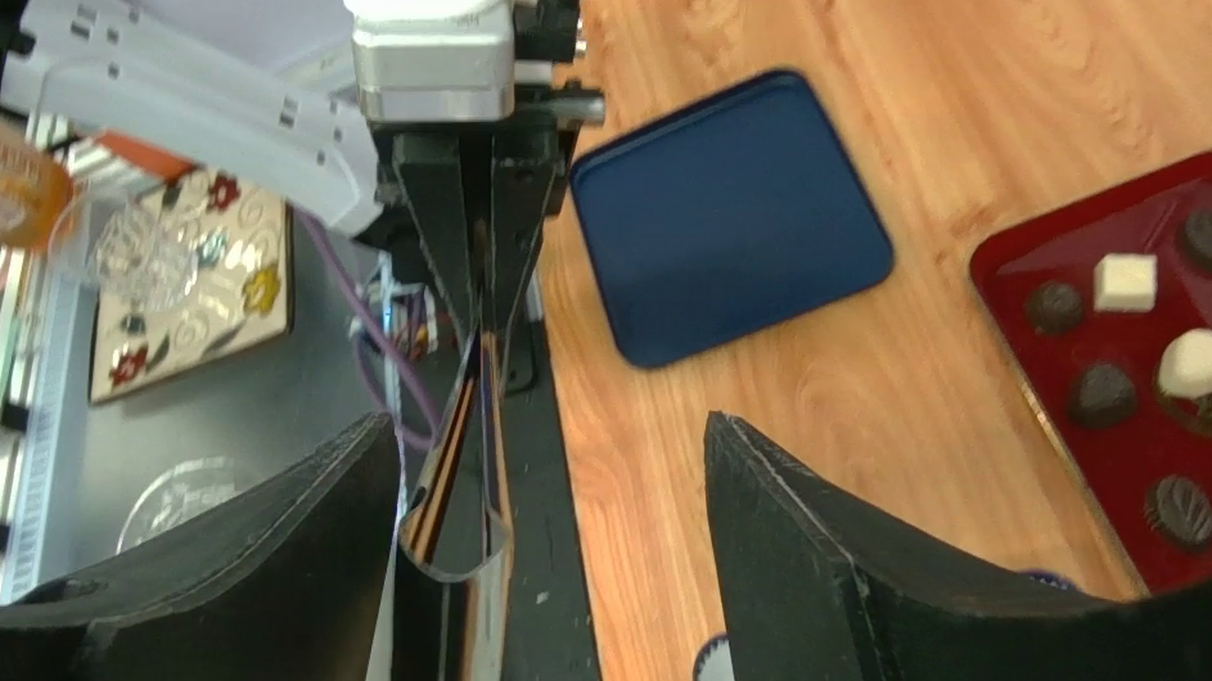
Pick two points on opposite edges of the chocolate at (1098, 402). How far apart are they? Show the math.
Physical size ≈ 3.4 cm
Opposite edges: (1078, 422), (1127, 374)
Size in pixels = √((1127 − 1078)² + (422 − 374)²) = 69 px
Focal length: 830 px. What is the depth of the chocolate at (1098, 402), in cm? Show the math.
Distance from the camera = focal length × physical size / size in pixels = 830 × 3.4 / 69 = 40.9 cm
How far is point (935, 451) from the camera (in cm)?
46.3
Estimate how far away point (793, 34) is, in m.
0.612
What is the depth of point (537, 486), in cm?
54.5
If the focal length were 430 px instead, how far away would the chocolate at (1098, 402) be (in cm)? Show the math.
Distance from the camera = focal length × physical size / size in pixels = 430 × 3.4 / 69 = 21.2 cm
